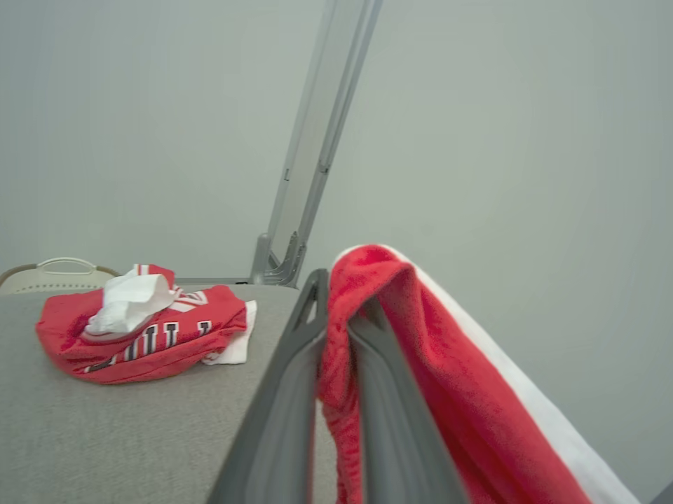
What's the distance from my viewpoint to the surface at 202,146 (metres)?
0.854m.

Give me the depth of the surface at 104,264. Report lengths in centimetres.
85.5cm.

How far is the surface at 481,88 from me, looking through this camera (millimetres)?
652mm.

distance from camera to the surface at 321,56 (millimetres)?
901mm.

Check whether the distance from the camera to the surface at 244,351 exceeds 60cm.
No.

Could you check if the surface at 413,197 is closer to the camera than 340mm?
No.

